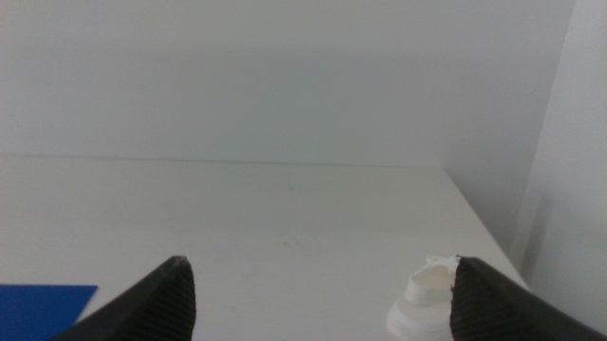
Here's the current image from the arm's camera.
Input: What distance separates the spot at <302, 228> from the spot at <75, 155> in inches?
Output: approximately 15.3 in
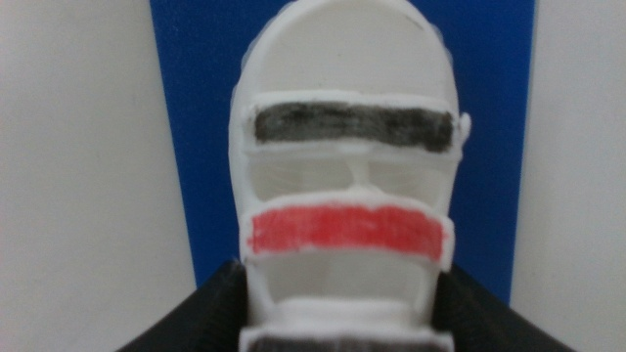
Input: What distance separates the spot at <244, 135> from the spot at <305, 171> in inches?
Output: approximately 0.6 in
